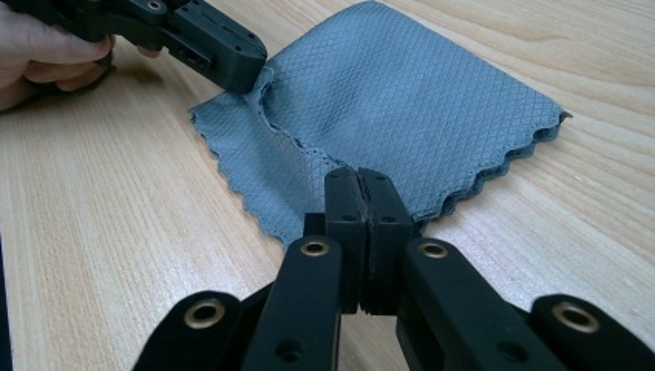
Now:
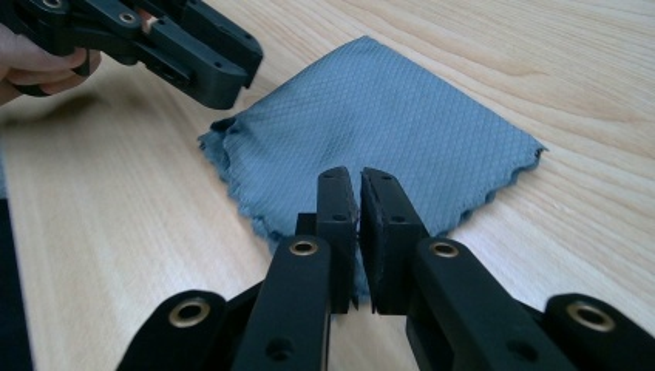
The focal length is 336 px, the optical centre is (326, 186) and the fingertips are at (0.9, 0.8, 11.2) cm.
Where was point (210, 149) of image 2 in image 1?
[202, 121]
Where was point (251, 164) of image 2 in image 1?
[246, 135]
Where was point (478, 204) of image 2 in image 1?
[495, 166]
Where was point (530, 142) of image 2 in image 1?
[553, 106]
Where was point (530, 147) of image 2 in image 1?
[553, 110]
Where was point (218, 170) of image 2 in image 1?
[209, 143]
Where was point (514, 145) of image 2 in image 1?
[536, 106]
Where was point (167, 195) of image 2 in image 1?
[155, 170]
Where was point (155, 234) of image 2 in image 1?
[140, 209]
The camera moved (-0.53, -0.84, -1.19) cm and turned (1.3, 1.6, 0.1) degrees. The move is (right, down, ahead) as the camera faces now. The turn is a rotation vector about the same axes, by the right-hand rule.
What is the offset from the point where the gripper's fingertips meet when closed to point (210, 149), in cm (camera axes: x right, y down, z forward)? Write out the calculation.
Same point in image 1: (202, 121)
Lens distortion: small
Without the rotation = (202, 121) rotated by (-1.3, -1.6, -0.1) degrees = (192, 128)
Shift in y = 128 - 149 = -21 px
Pixels from centre = 128 - 186 = -58 px
Depth = (focal length * move down - pixels from centre * move ahead) / shift = (336 * (-0.84) - (-58) * (-1.19)) / (-21) = (-282.24 - 69.02) / (-21) = -351.26 / (-21) = 16.7 cm
Right of the camera = (x - centre x) * depth / focal length = (210 - 326) * 16.7 / 336 = -5.8 cm
Down from the camera = (y - centre y) * depth / focal length = (149 - 186) * 16.7 / 336 = -1.8 cm
From the fingertips = (right, down, depth) - fingertips = (-5.8, -1.8, 16.7) - (0.9, 0.8, 11.2) = (-6.7, -2.6, 5.5) cm
Is that point where the fingertips would close? no
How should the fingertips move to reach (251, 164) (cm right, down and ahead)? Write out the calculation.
Same point in image 1: (246, 135)
Lens distortion: small
Without the rotation = (246, 135) rotated by (-1.3, -1.6, -0.1) degrees = (236, 143)
Shift in y = 143 - 164 = -21 px
Pixels from centre = 143 - 186 = -43 px
Depth = (focal length * move down - pixels from centre * move ahead) / shift = (336 * (-0.84) - (-43) * (-1.19)) / (-21) = (-282.24 - 51.17) / (-21) = -333.41 / (-21) = 15.9 cm
Right of the camera = (x - centre x) * depth / focal length = (251 - 326) * 15.9 / 336 = -3.5 cm
Down from the camera = (y - centre y) * depth / focal length = (164 - 186) * 15.9 / 336 = -1.0 cm
From the fingertips = (right, down, depth) - fingertips = (-3.5, -1.0, 15.9) - (0.9, 0.8, 11.2) = (-4.4, -1.8, 4.7) cm
Is that point where the fingertips would close? no
